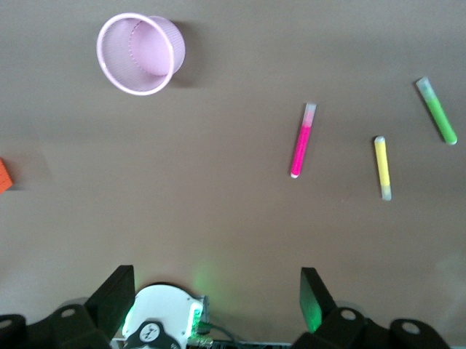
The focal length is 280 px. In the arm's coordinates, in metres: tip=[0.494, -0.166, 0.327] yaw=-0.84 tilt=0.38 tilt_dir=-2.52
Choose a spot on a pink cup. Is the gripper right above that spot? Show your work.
Pink cup: pixel (141, 50)
Spot straight below the gripper: (236, 124)
Gap right in the image ≈ -0.136 m
Gap up in the image ≈ 0.115 m
Image right, in the arm's axes = (cos(yaw), sin(yaw)) = (cos(-0.84), sin(-0.84)) = (0.667, -0.745)
Image up, in the arm's axes = (-sin(yaw), cos(yaw)) = (0.745, 0.667)
Move = gap right × image right + gap up × image up = -0.136 × (0.667, -0.745) + 0.115 × (0.745, 0.667) = (-0.005, 0.178) m
Goal = tip + move = (0.494, -0.166) + (-0.005, 0.178) = (0.489, 0.012) m
Distance to move = √((-0.005)² + 0.178²) = 0.178 m
Lined up (within 0.02 m)? 0.178 ≥ 0.02, so no
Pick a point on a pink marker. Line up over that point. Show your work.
Pink marker: pixel (301, 145)
Spot straight below the gripper: (236, 124)
Gap right in the image ≈ 0.109 m
Gap up in the image ≈ -0.034 m
Image right, in the arm's axes = (cos(yaw), sin(yaw)) = (cos(-0.84), sin(-0.84)) = (0.667, -0.745)
Image up, in the arm's axes = (-sin(yaw), cos(yaw)) = (0.745, 0.667)
Move = gap right × image right + gap up × image up = 0.109 × (0.667, -0.745) + (-0.034) × (0.745, 0.667) = (0.047, -0.104) m
Goal = tip + move = (0.494, -0.166) + (0.047, -0.104) = (0.541, -0.270) m
Distance to move = √(0.047² + (-0.104)²) = 0.114 m
Already lined up (within 0.02 m)? 0.114 ≥ 0.02, so no
